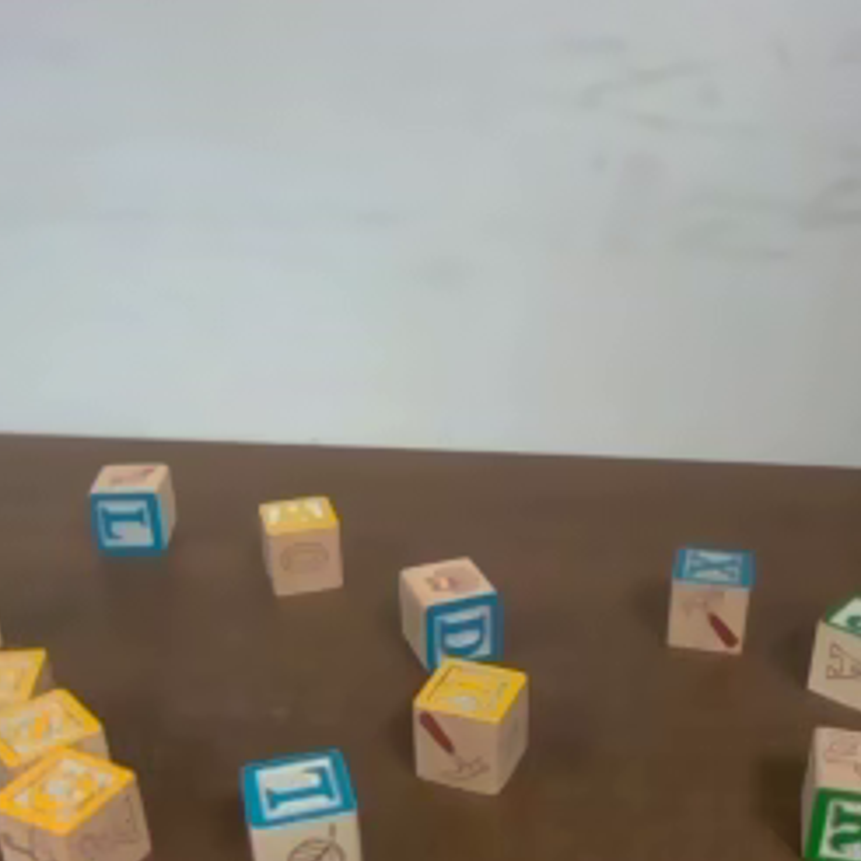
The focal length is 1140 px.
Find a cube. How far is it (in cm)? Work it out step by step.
Position in the image: (302, 803)
Edges: (248, 836), (355, 818)
Size in the image = √((355 - 248)² + (836 - 818)²) = 109 px
True size ≈ 3.0 cm
Distance from the camera = focal length × true size / size in the image = 1140 × 3.0 / 109 = 31.4 cm
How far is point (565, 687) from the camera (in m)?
0.433
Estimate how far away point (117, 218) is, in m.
0.582
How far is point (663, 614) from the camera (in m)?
0.482
